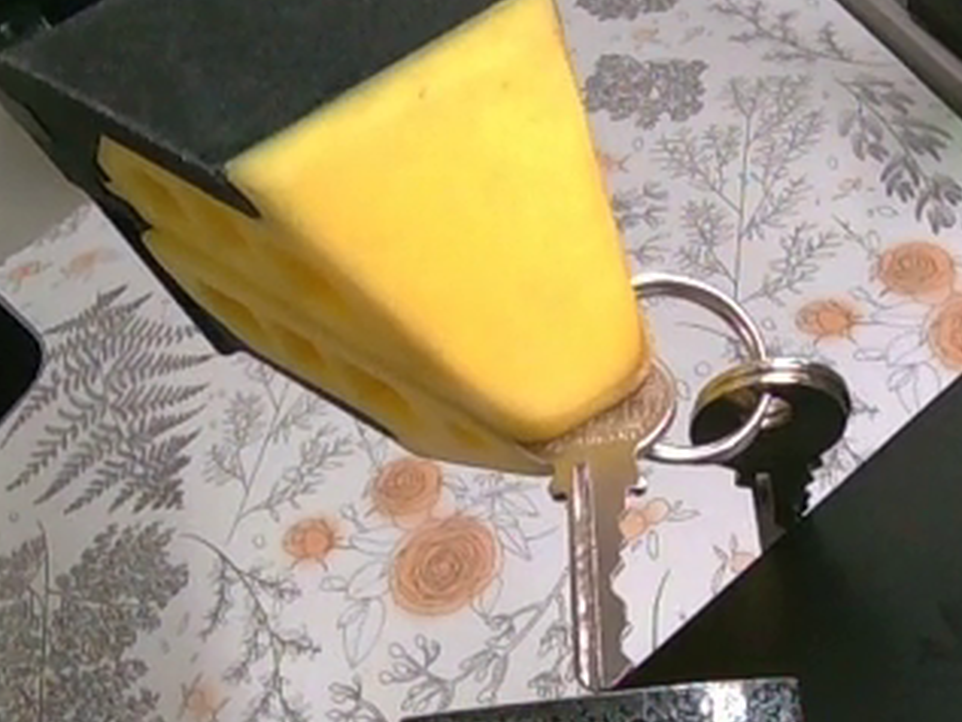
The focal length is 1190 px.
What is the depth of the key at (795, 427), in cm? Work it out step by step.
Real size ≈ 1.5 cm
Opposite edges: (731, 469), (848, 393)
Size in pixels = √((848 − 731)² + (469 − 393)²) = 140 px
Distance = focal length × real size ÷ size in pixels = 1190 × 1.5 ÷ 140 = 12.8 cm
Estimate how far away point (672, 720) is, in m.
0.088
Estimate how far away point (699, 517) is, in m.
0.388
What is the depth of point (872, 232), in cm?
45.3
